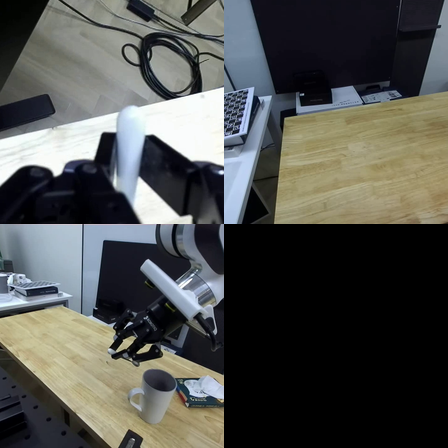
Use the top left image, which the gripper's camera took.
Estimate the distance from the camera to point <1, 50>.
[A] 0.306 meters [B] 0.172 meters [C] 0.097 meters [D] 0.545 meters
D
i need the depth for the pale handle at <130, 147>
[A] 0.169 meters [B] 0.099 meters
A
Let me know how far beyond point <11, 168> point <220, 136> sits along the viewing direction.
[A] 0.068 meters [B] 0.158 meters [C] 0.104 meters
B
How far from the camera would you say point <36, 69> is?
[A] 0.783 meters [B] 1.179 meters [C] 0.520 meters
B
Point <65, 17> or point <118, 143>, farther from camera?
[A] point <118, 143> [B] point <65, 17>
B
Point <70, 23>: less than 0.7 meters from camera?
[A] Yes [B] No
B
What is the Euclidean distance between point <220, 136> and point <118, 143>?
[A] 0.074 meters [B] 0.350 meters [C] 0.208 meters [D] 0.124 meters
B
